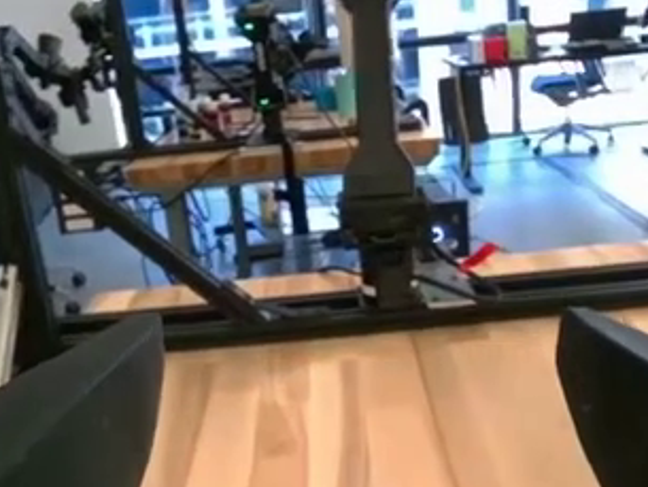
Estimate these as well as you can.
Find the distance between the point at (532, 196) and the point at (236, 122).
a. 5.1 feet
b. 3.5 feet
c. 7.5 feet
c.
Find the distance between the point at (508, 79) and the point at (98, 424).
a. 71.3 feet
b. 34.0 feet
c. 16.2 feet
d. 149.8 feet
c.
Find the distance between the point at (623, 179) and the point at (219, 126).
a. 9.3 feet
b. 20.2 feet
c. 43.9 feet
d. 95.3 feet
a.
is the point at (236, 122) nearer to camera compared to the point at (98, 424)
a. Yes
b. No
b.
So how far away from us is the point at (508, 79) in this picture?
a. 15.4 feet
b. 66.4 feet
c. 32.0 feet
a.
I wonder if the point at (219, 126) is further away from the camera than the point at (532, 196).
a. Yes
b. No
b.
